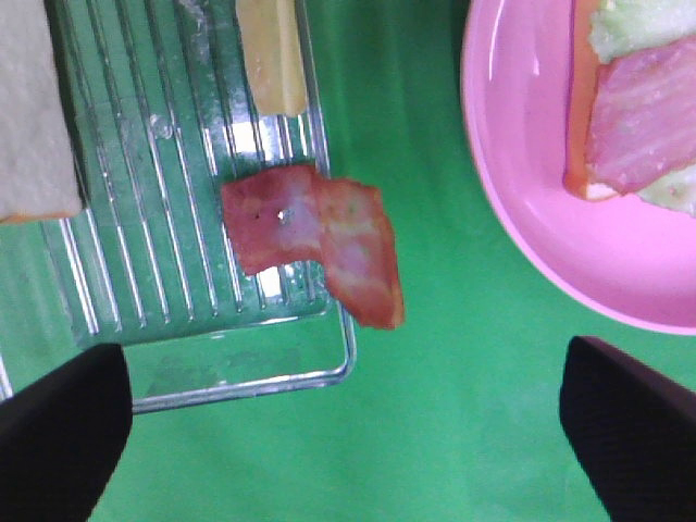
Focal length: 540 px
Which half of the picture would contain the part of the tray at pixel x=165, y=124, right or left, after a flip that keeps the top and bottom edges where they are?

right

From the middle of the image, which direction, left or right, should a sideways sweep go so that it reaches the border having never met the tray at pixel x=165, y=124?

right

